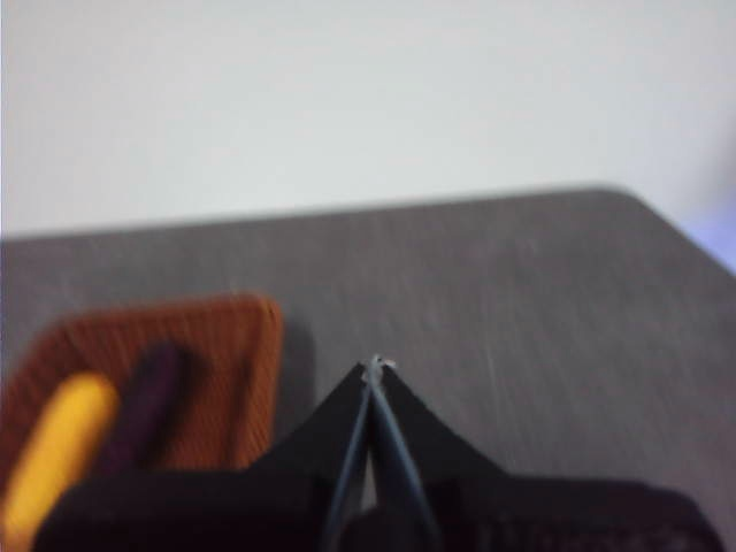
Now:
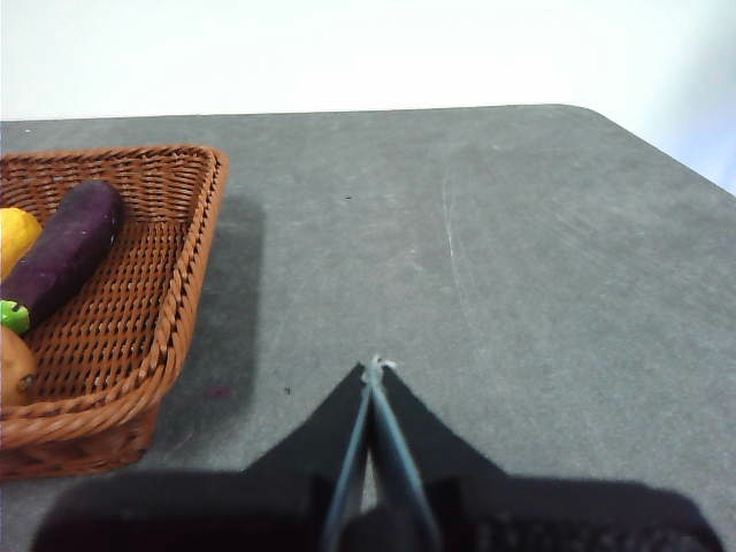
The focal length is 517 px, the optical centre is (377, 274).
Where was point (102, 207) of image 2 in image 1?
[173, 367]
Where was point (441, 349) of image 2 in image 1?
hidden
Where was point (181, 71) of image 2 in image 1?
[232, 185]
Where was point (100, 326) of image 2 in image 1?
hidden
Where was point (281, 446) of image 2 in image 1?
on the gripper
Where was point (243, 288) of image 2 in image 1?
hidden
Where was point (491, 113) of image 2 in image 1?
[528, 201]
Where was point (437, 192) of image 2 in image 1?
[477, 312]
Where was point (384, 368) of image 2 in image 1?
on the gripper
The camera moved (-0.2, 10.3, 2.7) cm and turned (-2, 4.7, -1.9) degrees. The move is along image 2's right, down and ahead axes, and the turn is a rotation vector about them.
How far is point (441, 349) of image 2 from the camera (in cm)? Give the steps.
Same point in image 1: hidden, so can't triangulate
Depth by eye ≈ 31.6 cm
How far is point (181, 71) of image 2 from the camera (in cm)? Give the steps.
Same point in image 1: (232, 185)
Lens distortion: small
With the camera's turn undone = (232, 185) rotated by (2, -4.7, 1.9) degrees = (187, 158)
Shift in y = 158 − 71 = 87 px
Pixels from centre = 158 − 274 = -116 px
Depth = (focal length × move down − pixels from centre × move ahead) / shift = (517 × 10.3 − (-116) × 2.7) / 87 = (5325.1 − (-313.2)) / 87 = 5638.3 / 87 = 64.8 cm
